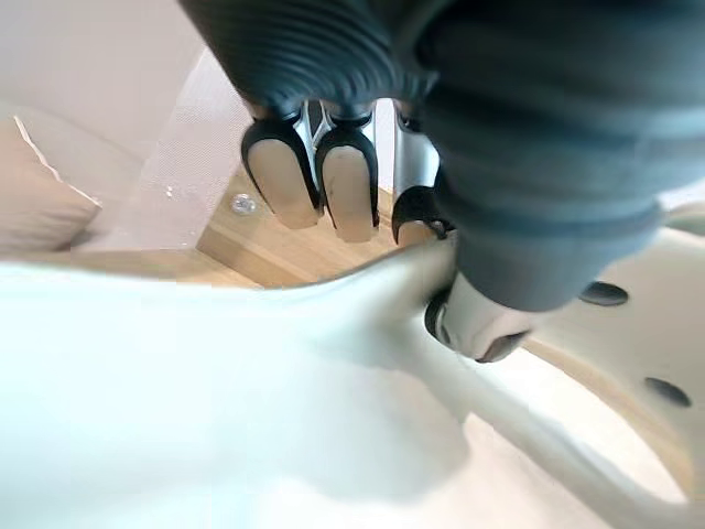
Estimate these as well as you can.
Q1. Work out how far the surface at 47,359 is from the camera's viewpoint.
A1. ~7.5 cm

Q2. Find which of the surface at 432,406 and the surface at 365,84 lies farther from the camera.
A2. The surface at 432,406

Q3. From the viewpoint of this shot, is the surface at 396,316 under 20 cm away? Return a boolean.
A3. True

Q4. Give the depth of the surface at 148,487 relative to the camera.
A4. ~6.0 cm

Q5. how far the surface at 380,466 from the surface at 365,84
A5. ~8.7 cm

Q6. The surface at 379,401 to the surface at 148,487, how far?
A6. ~5.5 cm

